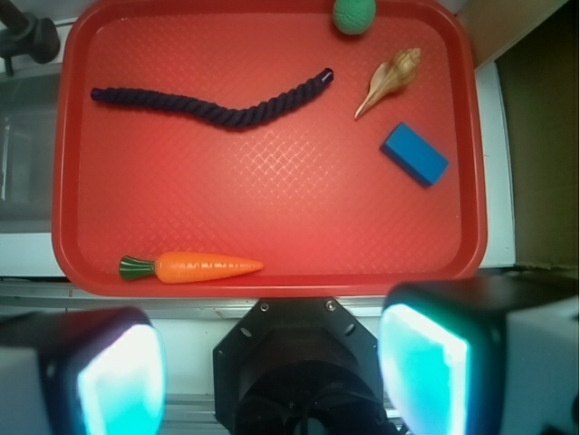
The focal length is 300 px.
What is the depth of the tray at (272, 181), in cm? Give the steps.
Actual size ≈ 41.1 cm
Opposite edges: (56, 148), (480, 148)
Size in pixels = 480 − 56 = 424 px
Distance from the camera = focal length × actual size / size in pixels = 300 × 41.1 / 424 = 29.1 cm
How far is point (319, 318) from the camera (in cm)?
26.6
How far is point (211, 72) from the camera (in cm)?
29.4
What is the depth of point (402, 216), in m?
0.291
